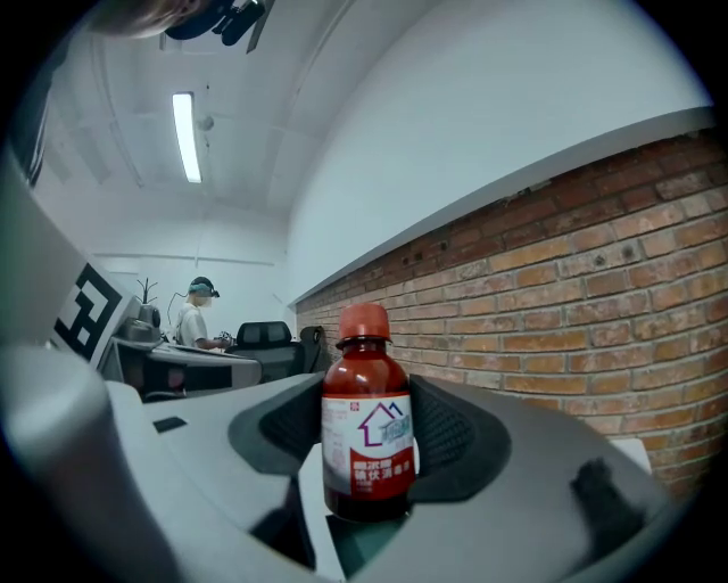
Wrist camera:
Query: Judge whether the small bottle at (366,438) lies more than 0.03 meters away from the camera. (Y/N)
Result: Y
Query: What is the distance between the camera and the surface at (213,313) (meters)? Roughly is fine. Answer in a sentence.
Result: The estimated depth of the surface at (213,313) from the camera is 2.06 meters.
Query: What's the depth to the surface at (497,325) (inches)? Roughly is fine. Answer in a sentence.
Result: Looking through the camera, the surface at (497,325) is about 17 inches away.
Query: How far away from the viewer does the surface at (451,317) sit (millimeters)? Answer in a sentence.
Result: The surface at (451,317) is at a depth of 562 millimeters.
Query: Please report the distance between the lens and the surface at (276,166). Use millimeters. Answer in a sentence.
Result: Measured from the camera, the surface at (276,166) is 1862 millimeters away.
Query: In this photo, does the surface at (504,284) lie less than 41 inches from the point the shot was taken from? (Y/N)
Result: Y
